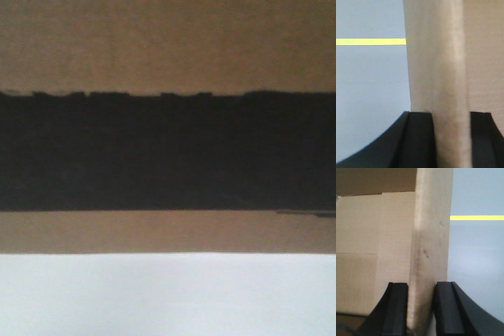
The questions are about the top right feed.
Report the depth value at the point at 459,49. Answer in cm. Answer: 8.3
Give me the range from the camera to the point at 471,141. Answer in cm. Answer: 8.6
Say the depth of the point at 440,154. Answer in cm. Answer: 9.2
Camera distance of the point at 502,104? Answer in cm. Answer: 31.9
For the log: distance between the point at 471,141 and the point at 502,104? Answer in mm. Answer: 249
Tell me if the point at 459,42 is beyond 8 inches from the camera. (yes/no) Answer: No
